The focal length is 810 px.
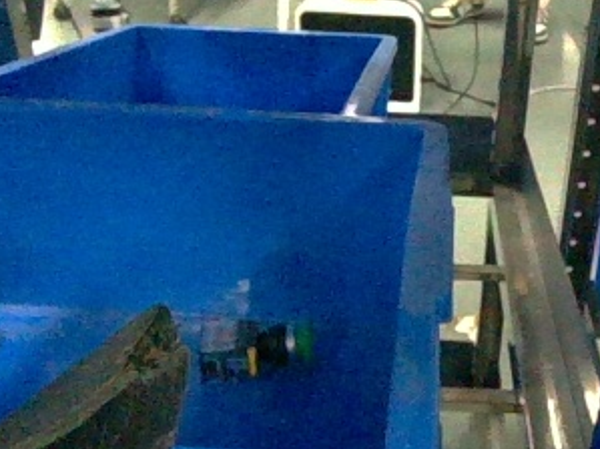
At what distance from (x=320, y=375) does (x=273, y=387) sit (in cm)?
3.2

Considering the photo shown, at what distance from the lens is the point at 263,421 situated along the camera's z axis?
53.9 centimetres

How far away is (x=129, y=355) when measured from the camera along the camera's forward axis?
91 mm

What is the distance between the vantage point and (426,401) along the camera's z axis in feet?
0.945

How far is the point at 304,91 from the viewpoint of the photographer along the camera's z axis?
1.058 m

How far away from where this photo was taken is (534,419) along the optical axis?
1.880ft

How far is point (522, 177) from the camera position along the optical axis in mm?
994

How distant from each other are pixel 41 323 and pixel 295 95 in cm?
50.8

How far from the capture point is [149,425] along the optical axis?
0.311 feet

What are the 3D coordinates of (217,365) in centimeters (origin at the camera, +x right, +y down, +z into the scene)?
(-5.2, 9.4, 56.7)

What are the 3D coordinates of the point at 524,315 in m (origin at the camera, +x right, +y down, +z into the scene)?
(0.204, 0.083, 0.716)

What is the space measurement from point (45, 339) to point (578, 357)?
40.0 centimetres

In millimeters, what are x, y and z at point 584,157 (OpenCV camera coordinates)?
(365, -86, 987)

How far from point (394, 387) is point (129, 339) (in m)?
0.214

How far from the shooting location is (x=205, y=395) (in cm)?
56.6

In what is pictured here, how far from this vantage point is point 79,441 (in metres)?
0.081
